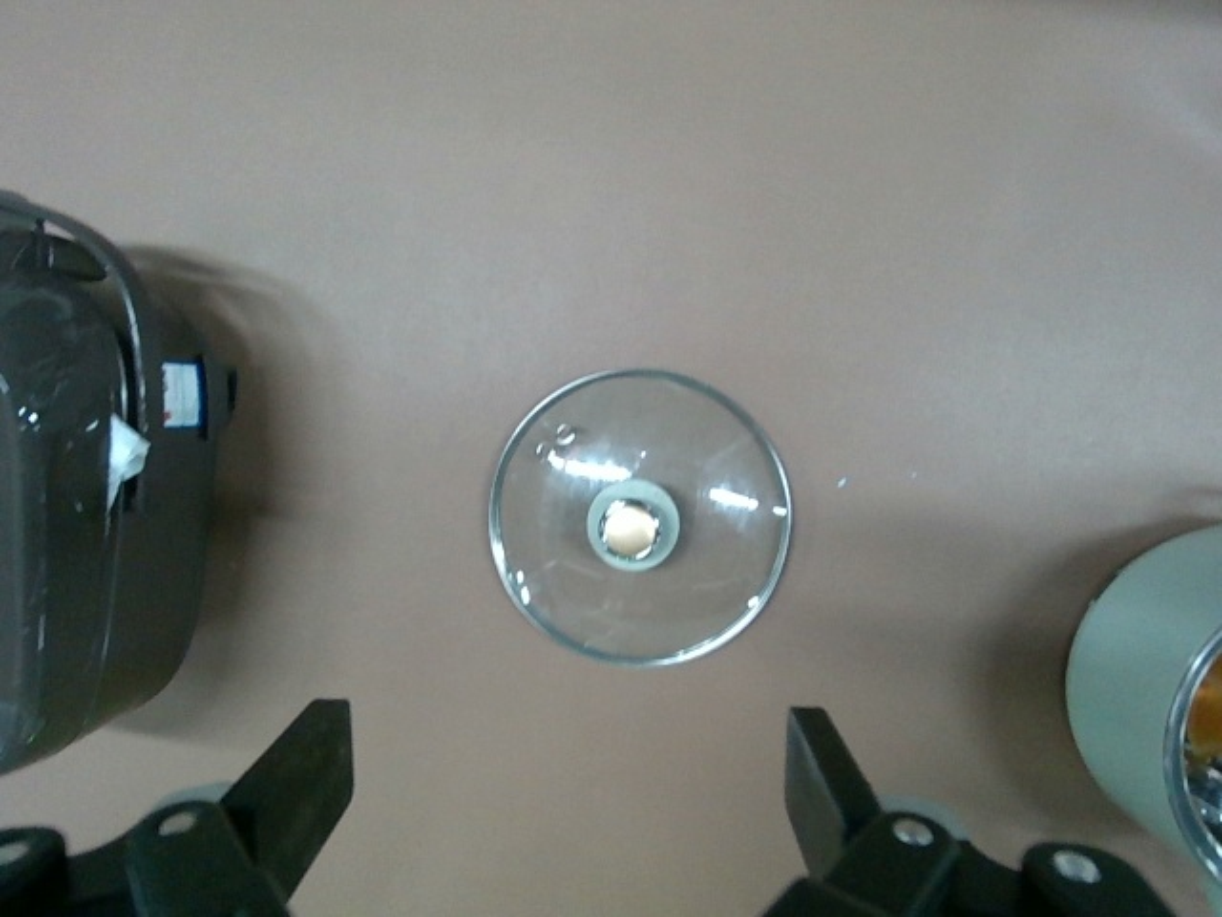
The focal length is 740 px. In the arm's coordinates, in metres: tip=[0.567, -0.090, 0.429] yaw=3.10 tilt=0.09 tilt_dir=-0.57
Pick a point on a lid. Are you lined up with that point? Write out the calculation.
Lid: at (640, 516)
Going straight down, the gripper lands at: (646, 530)
Offset right in the picture ≈ -0.004 m
Offset up in the picture ≈ 0.010 m
Picture right, in the arm's axes = (cos(yaw), sin(yaw)) = (cos(3.10), sin(3.10)) = (-0.999, 0.042)
Picture up, in the arm's axes = (-sin(yaw), cos(yaw)) = (-0.042, -0.999)
Move = offset right × picture right + offset up × picture up = -0.004 × (-0.999, 0.042) + 0.010 × (-0.042, -0.999) = (0.004, -0.010) m
New position = tip + move = (0.567, -0.090) + (0.004, -0.010) = (0.571, -0.100) m
Length of the move = √(0.004² + (-0.010)²) = 0.011 m
Lined up (within 0.02 m)? 0.011 < 0.02, so yes
